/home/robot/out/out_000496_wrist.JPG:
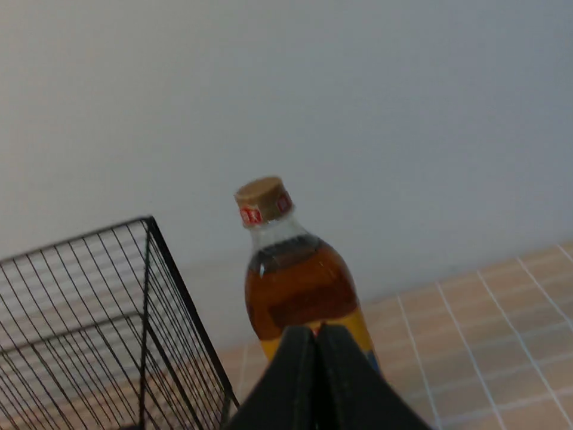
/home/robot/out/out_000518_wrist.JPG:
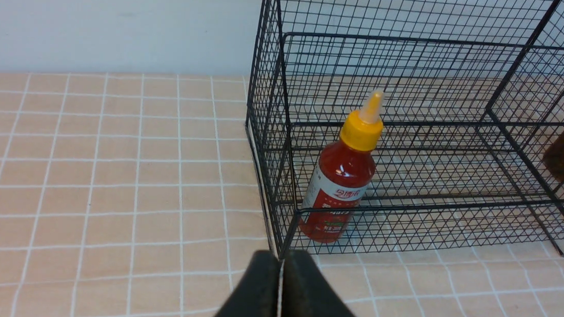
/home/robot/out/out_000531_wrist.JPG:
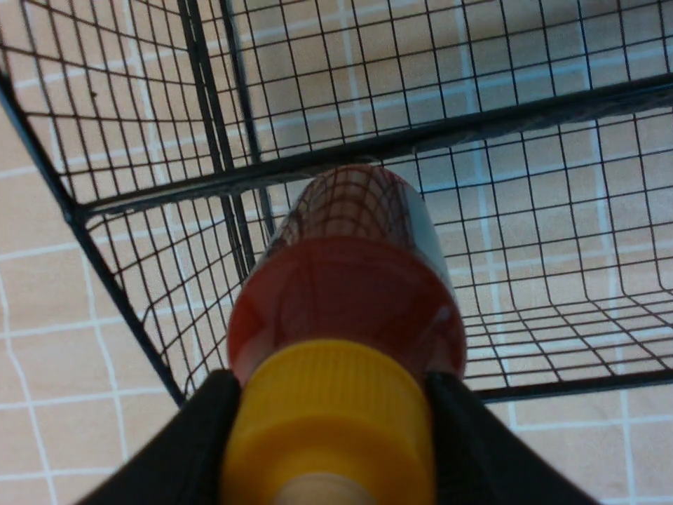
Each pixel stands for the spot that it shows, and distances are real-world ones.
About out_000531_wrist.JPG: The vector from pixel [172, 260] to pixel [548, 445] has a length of 196mm.
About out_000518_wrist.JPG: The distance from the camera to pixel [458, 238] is 551mm.
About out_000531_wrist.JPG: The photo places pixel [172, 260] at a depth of 301mm.
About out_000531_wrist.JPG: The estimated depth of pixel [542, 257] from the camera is 281mm.
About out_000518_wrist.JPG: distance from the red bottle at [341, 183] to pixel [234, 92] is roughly 323mm
